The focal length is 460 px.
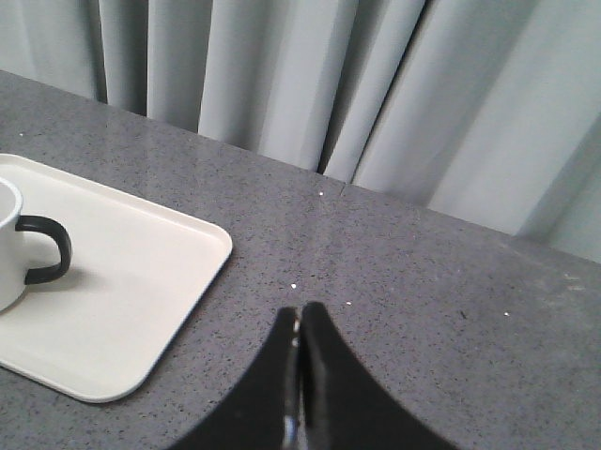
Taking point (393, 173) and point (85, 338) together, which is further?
point (393, 173)

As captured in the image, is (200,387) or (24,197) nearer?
(200,387)

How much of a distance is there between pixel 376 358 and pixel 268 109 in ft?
1.263

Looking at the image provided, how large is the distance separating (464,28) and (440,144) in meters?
0.156

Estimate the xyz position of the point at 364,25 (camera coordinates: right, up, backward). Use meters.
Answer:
(0.081, 0.228, -0.562)

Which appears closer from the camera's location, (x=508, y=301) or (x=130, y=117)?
(x=508, y=301)

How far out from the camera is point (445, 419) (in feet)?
1.253

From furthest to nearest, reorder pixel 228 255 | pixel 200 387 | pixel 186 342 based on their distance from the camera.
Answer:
pixel 228 255, pixel 186 342, pixel 200 387

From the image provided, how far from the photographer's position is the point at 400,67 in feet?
1.874

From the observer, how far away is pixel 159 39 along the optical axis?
0.631 metres

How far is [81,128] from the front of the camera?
0.621 meters

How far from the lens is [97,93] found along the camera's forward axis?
0.703 meters

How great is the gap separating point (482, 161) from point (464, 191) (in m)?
0.052

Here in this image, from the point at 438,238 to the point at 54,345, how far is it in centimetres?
43.9

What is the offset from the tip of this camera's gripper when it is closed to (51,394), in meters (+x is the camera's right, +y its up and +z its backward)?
(-0.177, -0.095, -0.213)

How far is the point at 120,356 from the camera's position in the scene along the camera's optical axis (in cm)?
36.2

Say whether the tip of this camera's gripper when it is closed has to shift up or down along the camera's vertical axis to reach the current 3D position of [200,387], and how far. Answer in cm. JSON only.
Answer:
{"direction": "down", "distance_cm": 10.2}

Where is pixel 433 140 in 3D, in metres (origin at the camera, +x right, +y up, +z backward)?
(0.182, 0.099, -0.622)

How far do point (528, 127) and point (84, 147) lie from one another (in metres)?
0.552

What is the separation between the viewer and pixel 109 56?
65.9 cm

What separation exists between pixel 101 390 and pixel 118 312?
0.074 metres

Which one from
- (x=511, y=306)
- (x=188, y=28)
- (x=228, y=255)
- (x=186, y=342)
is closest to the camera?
(x=186, y=342)

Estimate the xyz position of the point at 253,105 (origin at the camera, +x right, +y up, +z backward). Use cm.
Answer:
(-6.4, 15.7, -66.7)

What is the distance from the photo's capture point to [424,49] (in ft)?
1.762

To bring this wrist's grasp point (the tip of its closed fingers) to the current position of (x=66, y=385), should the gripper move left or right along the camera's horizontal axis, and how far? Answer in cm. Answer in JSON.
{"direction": "left", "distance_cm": 16.8}

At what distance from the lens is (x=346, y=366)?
8.3cm

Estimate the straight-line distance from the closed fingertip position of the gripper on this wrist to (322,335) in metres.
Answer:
0.023
